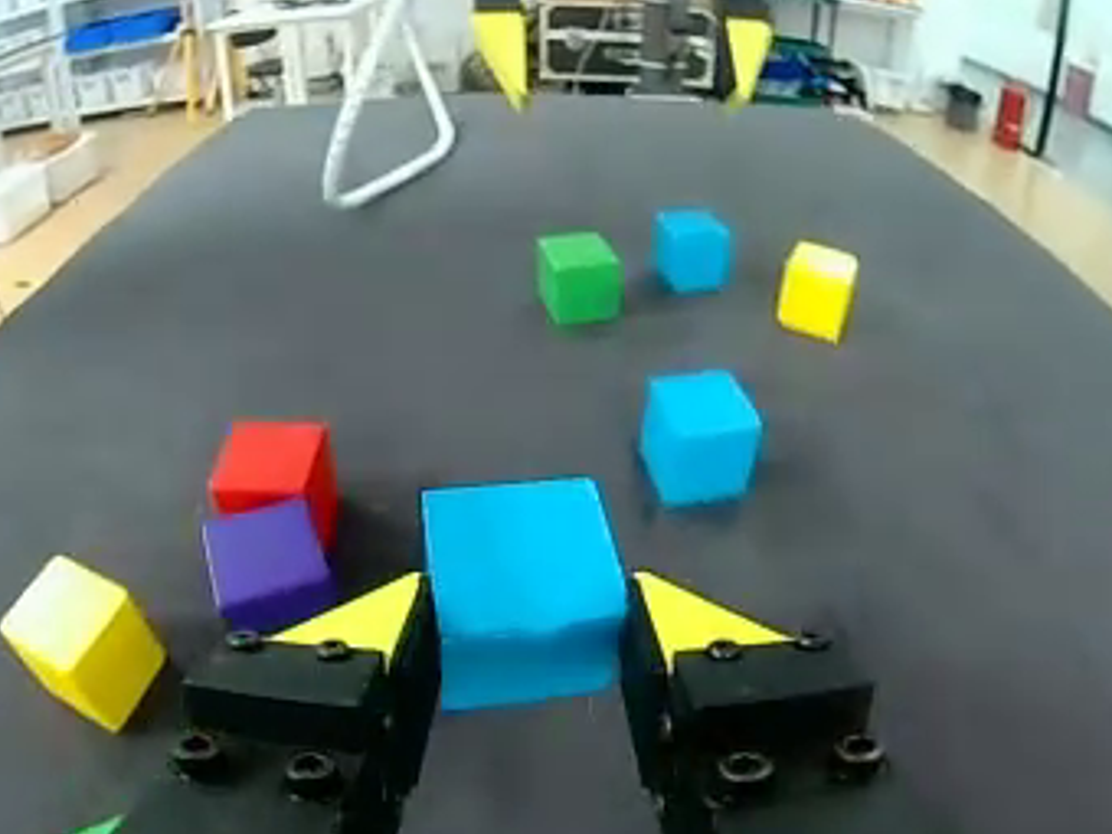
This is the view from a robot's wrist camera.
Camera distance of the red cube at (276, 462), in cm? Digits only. 18.7
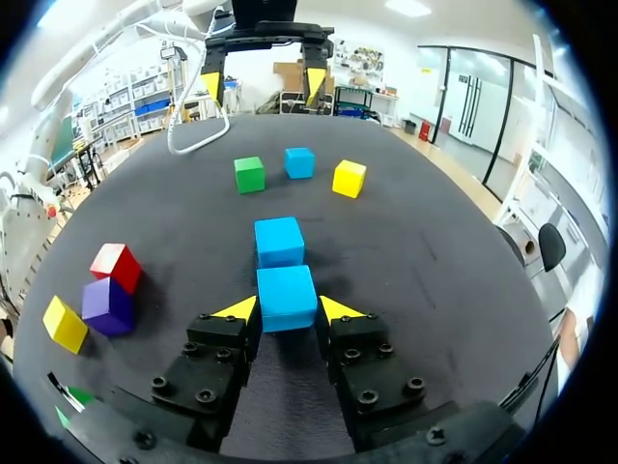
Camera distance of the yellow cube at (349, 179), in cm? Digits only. 21.6
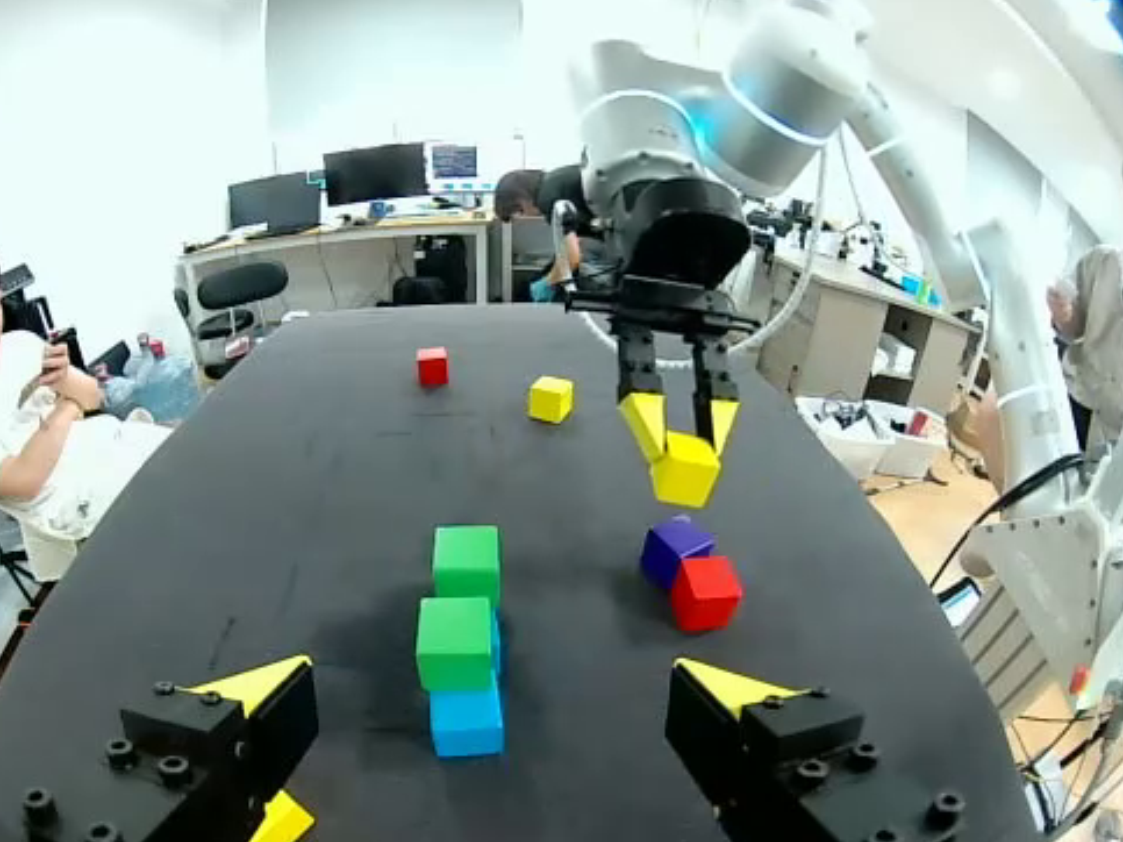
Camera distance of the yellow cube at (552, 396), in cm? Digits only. 42.7
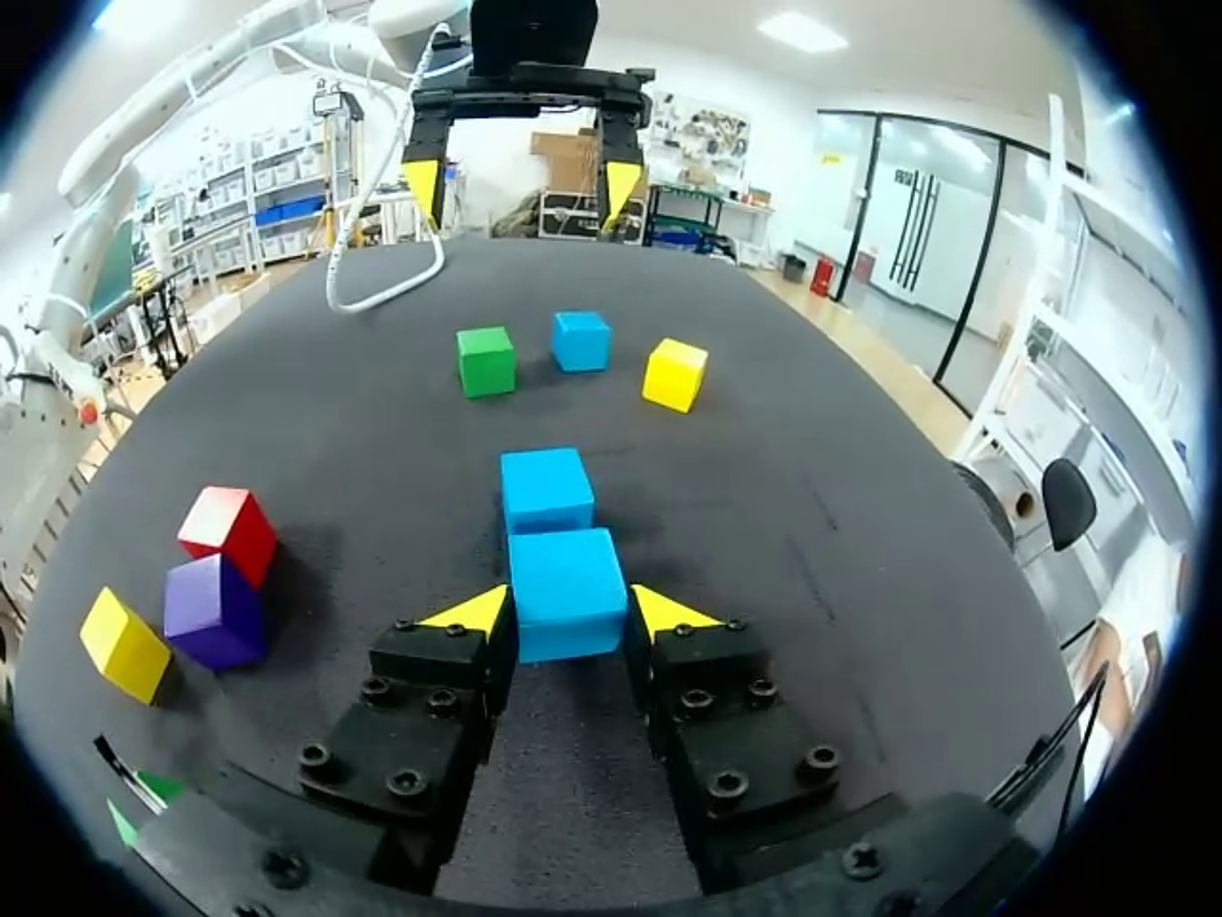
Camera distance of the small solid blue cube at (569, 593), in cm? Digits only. 10.0
